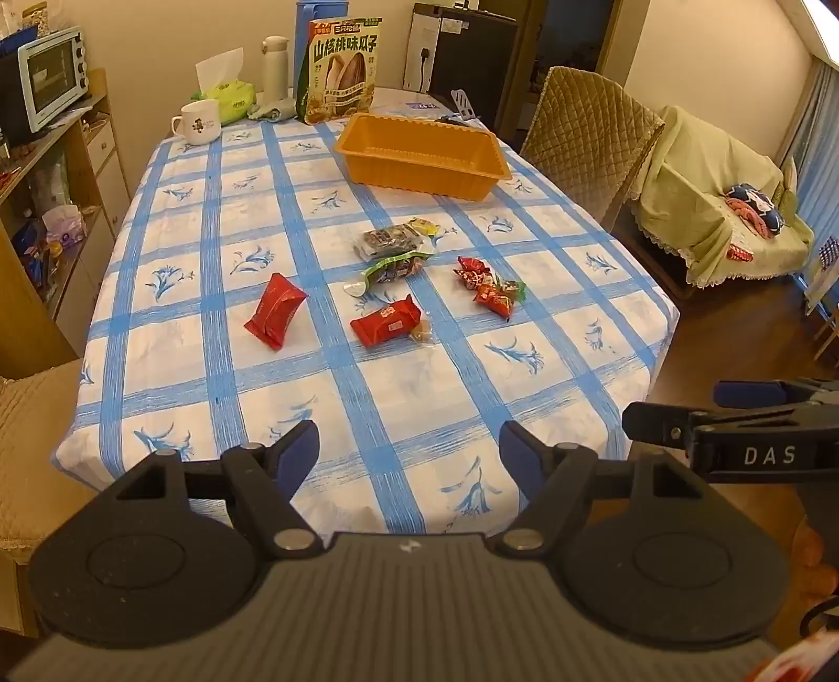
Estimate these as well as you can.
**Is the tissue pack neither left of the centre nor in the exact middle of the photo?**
no

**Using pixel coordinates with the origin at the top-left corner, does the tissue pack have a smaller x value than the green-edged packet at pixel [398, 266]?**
yes

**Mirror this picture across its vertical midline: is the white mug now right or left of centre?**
right

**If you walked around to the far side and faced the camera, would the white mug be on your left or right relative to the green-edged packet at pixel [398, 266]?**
right

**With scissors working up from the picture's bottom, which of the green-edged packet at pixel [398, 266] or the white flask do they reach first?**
the green-edged packet

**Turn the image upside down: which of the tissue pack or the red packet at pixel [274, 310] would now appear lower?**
the tissue pack

